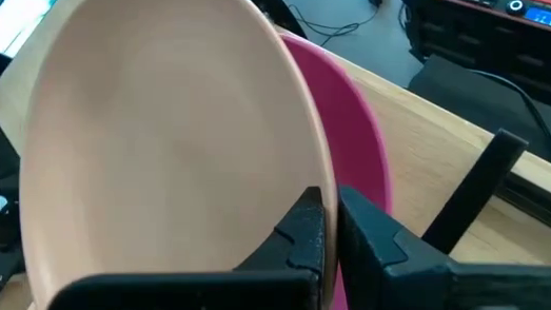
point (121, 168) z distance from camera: 18.4 centimeters
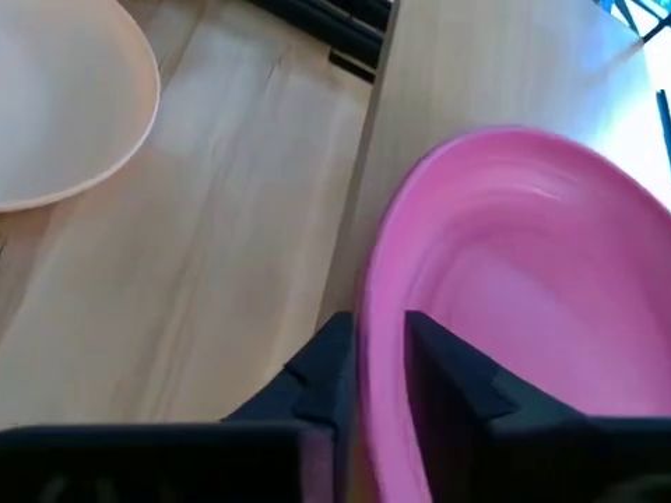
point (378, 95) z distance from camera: 18.7 centimeters
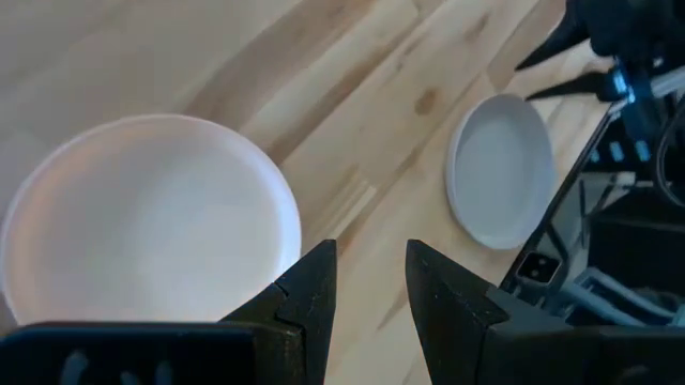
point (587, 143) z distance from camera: 53.3 centimeters
